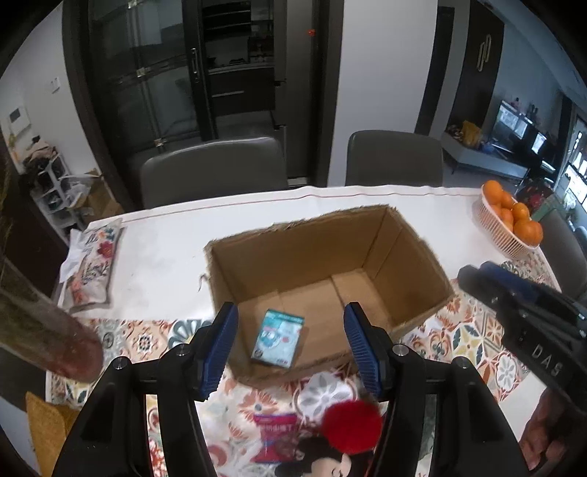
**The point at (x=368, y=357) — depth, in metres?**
around 0.080 m

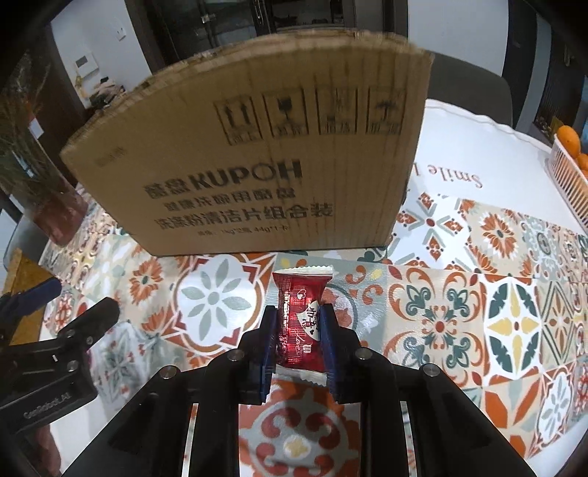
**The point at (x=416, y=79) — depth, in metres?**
around 0.063 m

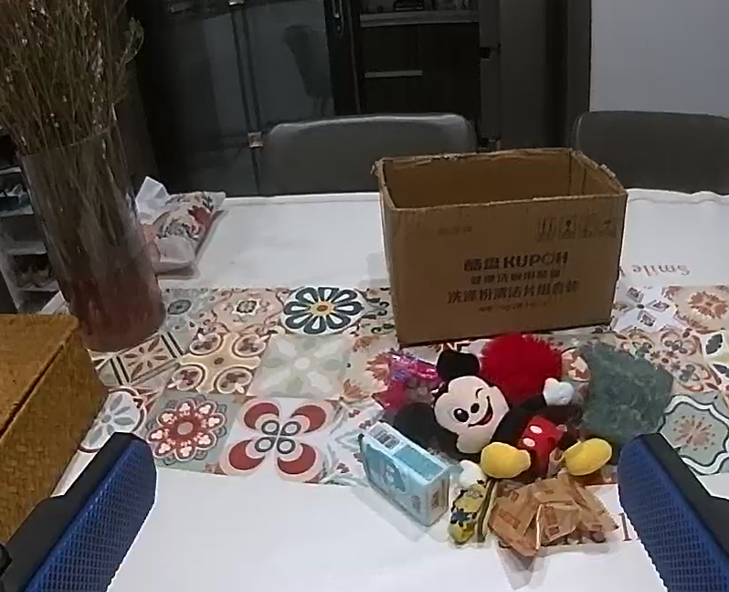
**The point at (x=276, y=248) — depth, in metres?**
around 0.794 m

